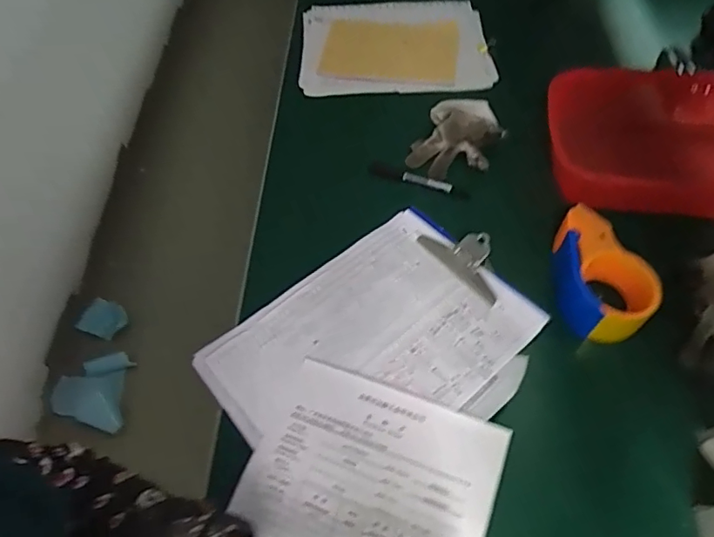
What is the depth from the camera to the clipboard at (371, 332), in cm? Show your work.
Edge pixels: (248, 442), (494, 273)
Real size across the line of sight ~ 31.0 cm
Size in the image = sqrt((494 - 248)**2 + (442 - 273)**2) = 298 px
Focal length ~ 530 px
Depth = focal length * real size / size in the image = 530 * 31.0 / 298 = 55.1 cm
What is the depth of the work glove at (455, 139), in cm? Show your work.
Edge pixels: (405, 163), (507, 132)
Real size across the line of sight ~ 14.4 cm
Size in the image = sqrt((507 - 405)**2 + (163 - 132)**2) = 107 px
Depth = focal length * real size / size in the image = 530 * 14.4 / 107 = 71.3 cm
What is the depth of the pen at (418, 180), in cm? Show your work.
Edge pixels: (369, 166), (469, 197)
Real size across the line of sight ~ 13.7 cm
Size in the image = sqrt((469 - 369)**2 + (197 - 166)**2) = 105 px
Depth = focal length * real size / size in the image = 530 * 13.7 / 105 = 69.2 cm
